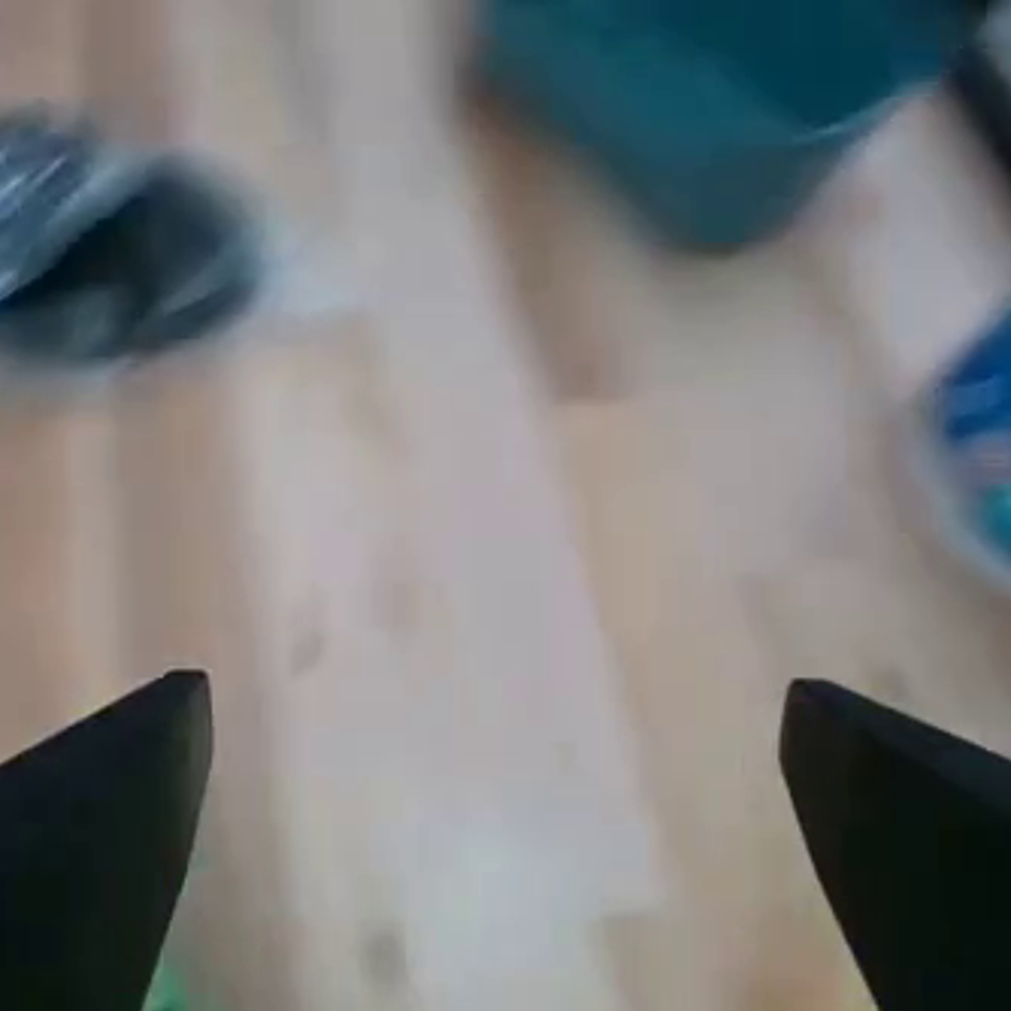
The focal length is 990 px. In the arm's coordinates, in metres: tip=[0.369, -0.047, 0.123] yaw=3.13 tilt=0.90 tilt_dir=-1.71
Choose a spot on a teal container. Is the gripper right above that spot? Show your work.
Teal container: pixel (712, 95)
Spot straight below the gripper: (354, 931)
Offset right in the image ~ 0.132 m
Offset up in the image ~ 0.316 m
Image right, in the arm's axes = (cos(yaw), sin(yaw)) = (cos(3.13), sin(3.13)) = (-1.000, 0.012)
Image up, in the arm's axes = (-sin(yaw), cos(yaw)) = (-0.012, -1.000)
Move = offset right * image right + offset up * image up = 0.132 * (-1.000, 0.012) + 0.316 * (-0.012, -1.000) = (-0.136, -0.314) m
Goal = tip + move = (0.369, -0.047) + (-0.136, -0.314) = (0.233, -0.361) m
Length of the move = sqrt((-0.136)**2 + (-0.314)**2) = 0.342 m
Lined up (within 0.02 m)? 0.342 >= 0.02, so no
